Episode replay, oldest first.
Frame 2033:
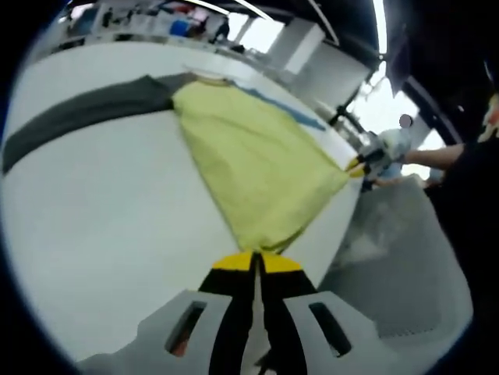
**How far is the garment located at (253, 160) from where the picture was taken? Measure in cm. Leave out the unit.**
21.7

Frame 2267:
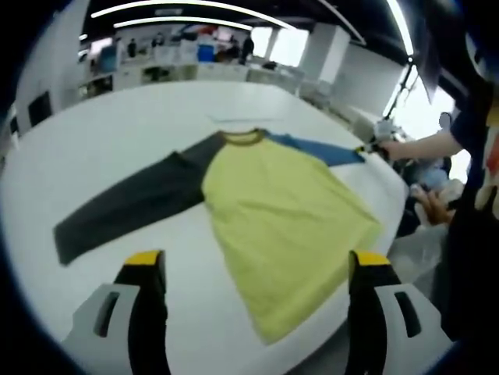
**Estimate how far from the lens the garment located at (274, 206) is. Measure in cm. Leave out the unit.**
29.2

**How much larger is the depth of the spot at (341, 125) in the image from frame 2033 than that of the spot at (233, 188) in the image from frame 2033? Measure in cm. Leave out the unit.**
179.4

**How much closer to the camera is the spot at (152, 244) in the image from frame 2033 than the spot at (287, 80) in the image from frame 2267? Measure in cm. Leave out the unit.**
220.5

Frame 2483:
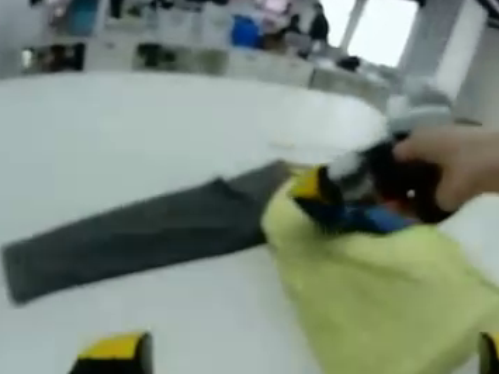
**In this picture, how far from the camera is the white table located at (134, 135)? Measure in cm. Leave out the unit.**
53.8

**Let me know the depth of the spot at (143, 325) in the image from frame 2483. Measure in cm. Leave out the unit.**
23.3

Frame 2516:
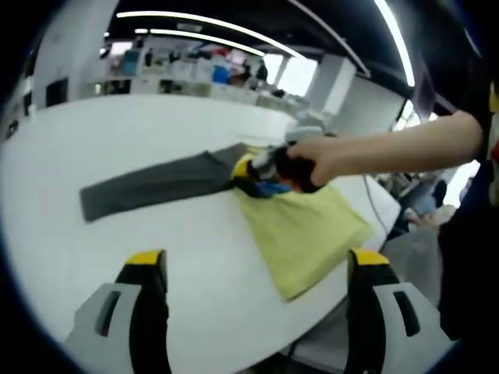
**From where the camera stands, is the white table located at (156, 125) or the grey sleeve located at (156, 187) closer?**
grey sleeve

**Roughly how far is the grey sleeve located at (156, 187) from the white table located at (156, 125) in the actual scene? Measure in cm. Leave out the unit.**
32.1

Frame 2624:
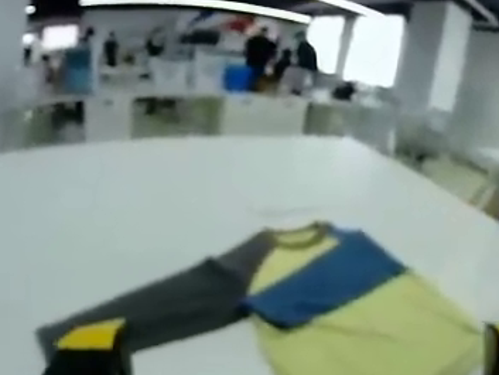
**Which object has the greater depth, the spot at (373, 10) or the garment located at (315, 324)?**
spot at (373, 10)

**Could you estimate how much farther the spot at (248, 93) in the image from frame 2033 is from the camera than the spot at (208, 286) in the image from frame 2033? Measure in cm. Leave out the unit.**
37.1

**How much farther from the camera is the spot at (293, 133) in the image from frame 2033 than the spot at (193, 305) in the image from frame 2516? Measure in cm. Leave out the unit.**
23.0

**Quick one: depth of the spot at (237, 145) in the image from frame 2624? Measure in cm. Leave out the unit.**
114.1

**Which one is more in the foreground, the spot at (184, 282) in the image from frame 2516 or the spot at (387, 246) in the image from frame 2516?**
spot at (184, 282) in the image from frame 2516

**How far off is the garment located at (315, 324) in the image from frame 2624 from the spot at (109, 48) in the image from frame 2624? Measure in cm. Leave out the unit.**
683.6

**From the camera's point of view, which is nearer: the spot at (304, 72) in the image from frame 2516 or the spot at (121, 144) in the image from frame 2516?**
spot at (121, 144) in the image from frame 2516

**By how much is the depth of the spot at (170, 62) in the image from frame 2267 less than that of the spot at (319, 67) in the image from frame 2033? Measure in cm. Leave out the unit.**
233.3

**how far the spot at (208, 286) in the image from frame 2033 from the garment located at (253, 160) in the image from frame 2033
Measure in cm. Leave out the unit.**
17.0

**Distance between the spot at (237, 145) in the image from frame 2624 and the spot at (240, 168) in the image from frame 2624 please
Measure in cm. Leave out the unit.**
24.6

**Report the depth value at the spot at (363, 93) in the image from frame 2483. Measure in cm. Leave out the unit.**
255.4

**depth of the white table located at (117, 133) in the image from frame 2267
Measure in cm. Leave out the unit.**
33.2

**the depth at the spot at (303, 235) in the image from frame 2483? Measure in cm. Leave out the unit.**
37.2

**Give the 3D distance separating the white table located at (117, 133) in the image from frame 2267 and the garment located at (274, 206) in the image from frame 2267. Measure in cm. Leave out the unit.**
45.9

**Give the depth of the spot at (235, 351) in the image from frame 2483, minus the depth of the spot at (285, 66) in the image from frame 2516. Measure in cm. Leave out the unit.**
-459.7

